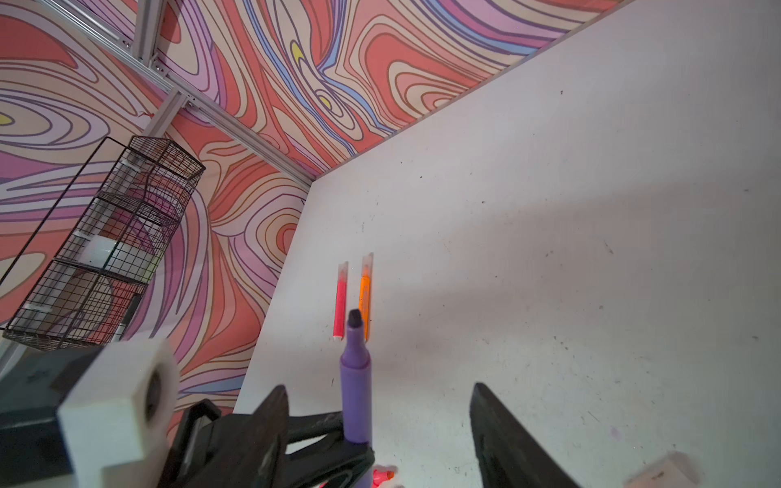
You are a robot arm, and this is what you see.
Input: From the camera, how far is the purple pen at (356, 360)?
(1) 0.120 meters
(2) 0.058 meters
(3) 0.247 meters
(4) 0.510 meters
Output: 1
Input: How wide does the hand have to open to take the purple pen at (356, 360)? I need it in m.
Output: 0.014 meters.
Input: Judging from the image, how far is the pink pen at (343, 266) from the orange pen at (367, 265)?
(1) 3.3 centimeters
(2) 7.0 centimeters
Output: 2
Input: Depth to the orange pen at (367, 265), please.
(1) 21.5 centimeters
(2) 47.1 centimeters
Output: 2
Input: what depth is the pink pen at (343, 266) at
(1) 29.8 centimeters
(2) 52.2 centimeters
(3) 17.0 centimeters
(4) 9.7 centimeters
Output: 2
